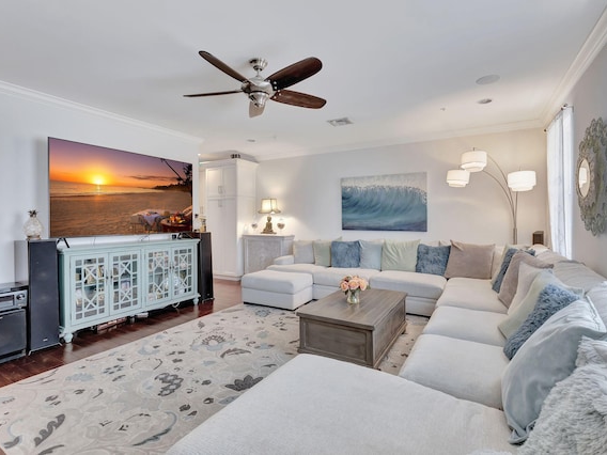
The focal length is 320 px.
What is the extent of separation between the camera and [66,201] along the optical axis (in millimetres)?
3438

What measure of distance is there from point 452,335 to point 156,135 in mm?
4486

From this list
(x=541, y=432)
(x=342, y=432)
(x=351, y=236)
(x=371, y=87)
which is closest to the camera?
(x=541, y=432)

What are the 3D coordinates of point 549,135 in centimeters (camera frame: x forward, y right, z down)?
(398, 301, -113)

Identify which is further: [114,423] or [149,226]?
[149,226]

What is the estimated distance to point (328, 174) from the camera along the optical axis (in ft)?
19.8

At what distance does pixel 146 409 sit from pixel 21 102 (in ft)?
10.9

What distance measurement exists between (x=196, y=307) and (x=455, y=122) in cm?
451

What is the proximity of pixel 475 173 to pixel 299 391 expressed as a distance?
4.67 metres

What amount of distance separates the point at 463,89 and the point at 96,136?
430 centimetres

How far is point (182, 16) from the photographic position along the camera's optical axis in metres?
2.12

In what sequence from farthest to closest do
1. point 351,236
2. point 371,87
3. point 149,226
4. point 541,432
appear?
1. point 351,236
2. point 149,226
3. point 371,87
4. point 541,432

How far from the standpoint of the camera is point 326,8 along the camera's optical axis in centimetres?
206

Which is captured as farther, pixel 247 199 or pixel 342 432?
pixel 247 199

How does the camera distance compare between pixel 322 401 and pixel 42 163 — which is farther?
pixel 42 163

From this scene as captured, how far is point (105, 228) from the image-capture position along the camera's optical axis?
3800 mm

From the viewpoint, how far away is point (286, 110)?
12.9 feet

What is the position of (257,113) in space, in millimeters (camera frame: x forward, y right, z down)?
(2881, -428, -1037)

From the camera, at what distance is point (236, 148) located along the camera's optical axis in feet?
20.1

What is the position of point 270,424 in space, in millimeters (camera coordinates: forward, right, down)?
(1136, -119, 707)

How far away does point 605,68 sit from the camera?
237 cm

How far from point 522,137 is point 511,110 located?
0.70 metres

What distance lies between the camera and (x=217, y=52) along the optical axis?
258 centimetres
